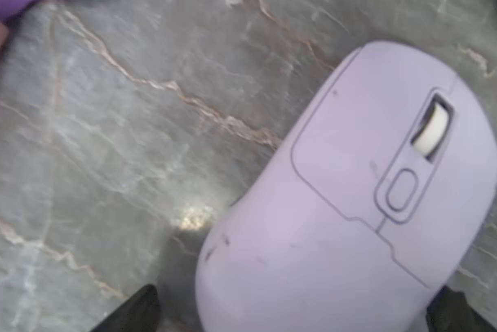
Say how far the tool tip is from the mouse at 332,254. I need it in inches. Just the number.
1.6
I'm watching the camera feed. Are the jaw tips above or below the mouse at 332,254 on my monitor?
below
